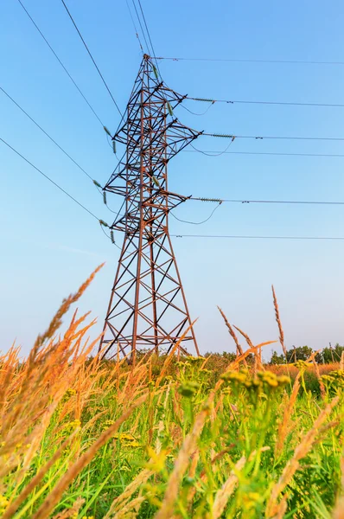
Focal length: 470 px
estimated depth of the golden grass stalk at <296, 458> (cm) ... 67.5
